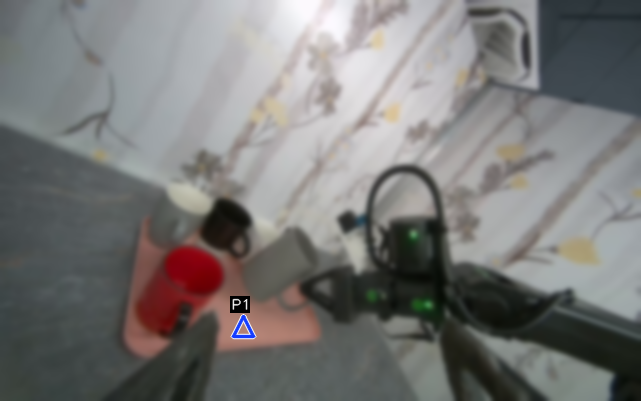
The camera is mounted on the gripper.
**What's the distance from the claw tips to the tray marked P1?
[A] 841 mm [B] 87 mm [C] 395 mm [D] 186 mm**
C

